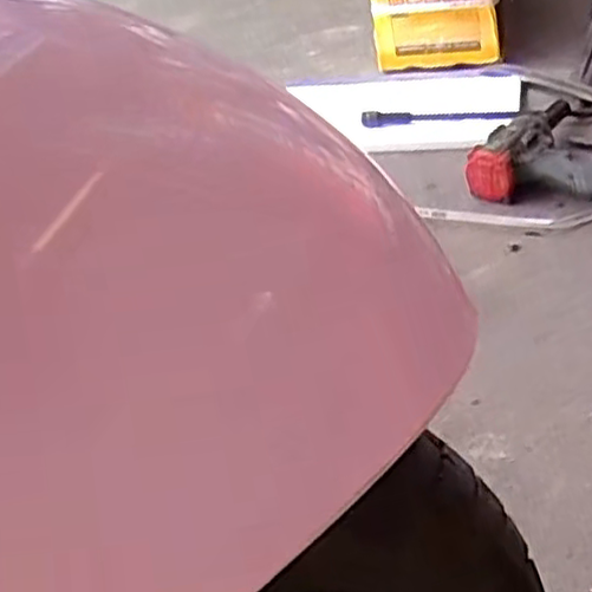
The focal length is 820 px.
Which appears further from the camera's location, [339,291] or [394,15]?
[394,15]

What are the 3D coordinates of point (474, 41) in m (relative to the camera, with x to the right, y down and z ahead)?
(0.247, -0.352, 1.097)

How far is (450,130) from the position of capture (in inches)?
39.13

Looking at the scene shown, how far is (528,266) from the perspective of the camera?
80.2cm

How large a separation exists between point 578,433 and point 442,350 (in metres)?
0.446

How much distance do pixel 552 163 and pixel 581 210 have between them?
6.3cm

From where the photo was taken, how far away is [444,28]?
1093 mm

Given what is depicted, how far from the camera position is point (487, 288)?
0.791m

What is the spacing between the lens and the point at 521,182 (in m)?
0.858

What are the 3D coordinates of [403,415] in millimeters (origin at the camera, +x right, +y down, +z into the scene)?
(34, 38, 258)

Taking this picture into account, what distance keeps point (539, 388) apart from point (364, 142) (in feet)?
1.463

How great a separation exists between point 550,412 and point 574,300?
0.136 m

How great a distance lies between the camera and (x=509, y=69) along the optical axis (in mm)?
1060

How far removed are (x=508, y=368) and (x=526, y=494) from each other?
0.417ft

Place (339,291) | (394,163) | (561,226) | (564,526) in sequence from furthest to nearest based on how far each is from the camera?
1. (394,163)
2. (561,226)
3. (564,526)
4. (339,291)

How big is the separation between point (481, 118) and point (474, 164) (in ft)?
0.526

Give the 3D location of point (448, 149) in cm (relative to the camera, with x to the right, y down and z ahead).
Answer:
(18.8, -18.1, 98.6)

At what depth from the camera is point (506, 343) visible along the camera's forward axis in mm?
731

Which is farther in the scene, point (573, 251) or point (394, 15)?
point (394, 15)

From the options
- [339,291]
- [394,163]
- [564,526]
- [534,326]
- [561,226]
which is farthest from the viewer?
[394,163]

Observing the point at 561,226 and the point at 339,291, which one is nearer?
the point at 339,291

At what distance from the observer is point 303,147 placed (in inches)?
9.32

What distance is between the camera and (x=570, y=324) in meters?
0.733
